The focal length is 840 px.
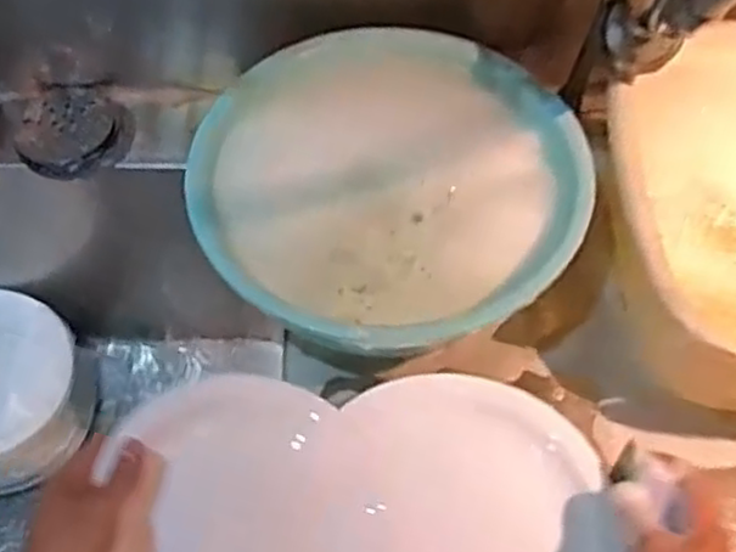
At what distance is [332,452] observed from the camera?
0.566 metres

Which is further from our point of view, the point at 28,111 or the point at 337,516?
the point at 28,111

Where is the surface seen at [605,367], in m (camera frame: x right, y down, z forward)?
(0.195, 0.079, 0.736)

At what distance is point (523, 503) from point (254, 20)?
0.565 m

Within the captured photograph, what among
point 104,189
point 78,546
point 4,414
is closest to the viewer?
point 78,546

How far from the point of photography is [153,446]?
1.774 feet

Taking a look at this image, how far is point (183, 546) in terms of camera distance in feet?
1.669

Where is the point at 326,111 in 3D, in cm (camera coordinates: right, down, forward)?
(-3.9, -14.5, 76.4)

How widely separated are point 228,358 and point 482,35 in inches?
19.75

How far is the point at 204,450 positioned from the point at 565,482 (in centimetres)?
26.2

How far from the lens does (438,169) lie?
75.1 cm

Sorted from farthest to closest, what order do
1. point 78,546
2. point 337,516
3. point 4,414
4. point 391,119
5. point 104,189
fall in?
1. point 104,189
2. point 4,414
3. point 391,119
4. point 337,516
5. point 78,546

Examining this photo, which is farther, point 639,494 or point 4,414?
point 4,414

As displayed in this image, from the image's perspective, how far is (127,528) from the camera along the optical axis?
0.514 meters

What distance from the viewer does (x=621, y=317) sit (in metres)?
0.758

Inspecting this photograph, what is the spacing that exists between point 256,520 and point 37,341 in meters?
0.578

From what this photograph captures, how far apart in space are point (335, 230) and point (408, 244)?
6.3cm

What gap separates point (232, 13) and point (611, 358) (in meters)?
0.508

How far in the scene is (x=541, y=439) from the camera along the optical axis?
635mm

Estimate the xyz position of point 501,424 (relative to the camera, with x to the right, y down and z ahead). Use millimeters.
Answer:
(96, 111, 633)

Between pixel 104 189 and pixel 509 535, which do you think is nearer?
pixel 509 535

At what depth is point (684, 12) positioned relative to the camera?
614 mm

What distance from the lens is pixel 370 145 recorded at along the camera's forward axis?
0.759 metres
